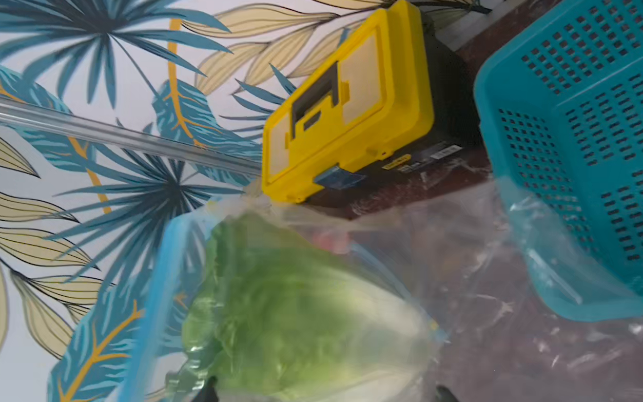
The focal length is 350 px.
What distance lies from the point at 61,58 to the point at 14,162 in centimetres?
24.8

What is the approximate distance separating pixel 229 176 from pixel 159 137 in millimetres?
203

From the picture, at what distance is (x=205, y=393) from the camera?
0.290 feet

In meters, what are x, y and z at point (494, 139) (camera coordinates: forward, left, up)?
(0.367, -0.182, 0.060)

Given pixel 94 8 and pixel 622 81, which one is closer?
pixel 622 81

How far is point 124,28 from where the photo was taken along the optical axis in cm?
55.5

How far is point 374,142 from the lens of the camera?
442 mm

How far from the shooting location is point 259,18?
54.5cm

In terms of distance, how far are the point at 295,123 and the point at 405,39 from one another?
0.220 m

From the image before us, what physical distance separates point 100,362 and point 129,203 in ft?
1.052

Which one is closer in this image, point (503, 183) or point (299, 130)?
point (503, 183)

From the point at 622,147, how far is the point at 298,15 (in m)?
0.449

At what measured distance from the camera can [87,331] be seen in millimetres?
697

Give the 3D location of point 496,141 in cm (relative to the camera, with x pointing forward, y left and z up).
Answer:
(36.5, -18.3, 5.8)

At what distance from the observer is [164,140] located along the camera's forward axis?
34.06 inches

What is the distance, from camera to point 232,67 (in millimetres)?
642

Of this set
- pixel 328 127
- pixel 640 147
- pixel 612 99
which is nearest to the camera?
pixel 640 147

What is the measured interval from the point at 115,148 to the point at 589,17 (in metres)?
0.891

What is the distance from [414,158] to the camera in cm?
51.1

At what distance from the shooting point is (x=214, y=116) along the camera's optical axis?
2.567ft

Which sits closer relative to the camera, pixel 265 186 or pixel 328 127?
pixel 328 127

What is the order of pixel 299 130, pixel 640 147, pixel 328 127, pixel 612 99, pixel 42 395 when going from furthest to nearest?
pixel 42 395
pixel 299 130
pixel 328 127
pixel 612 99
pixel 640 147

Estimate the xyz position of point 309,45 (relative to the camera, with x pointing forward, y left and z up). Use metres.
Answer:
(0.597, 0.021, 0.248)
